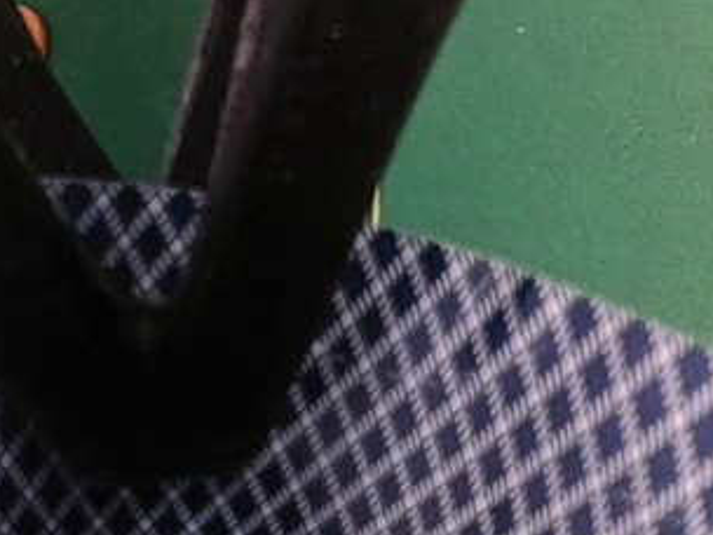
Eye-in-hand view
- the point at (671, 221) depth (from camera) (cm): 20.5
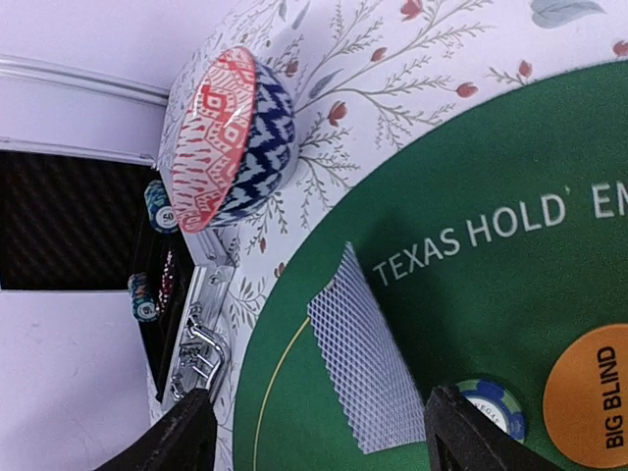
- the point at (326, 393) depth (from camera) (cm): 16.6
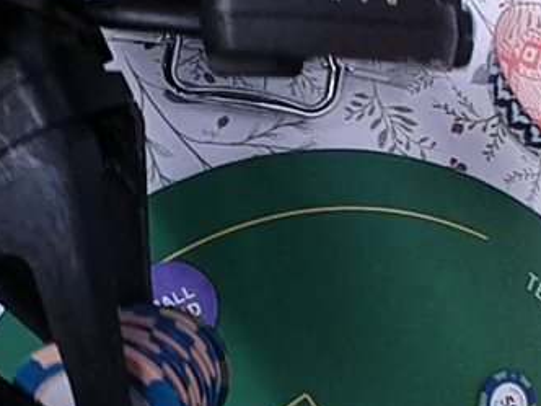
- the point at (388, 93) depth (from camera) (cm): 34.6
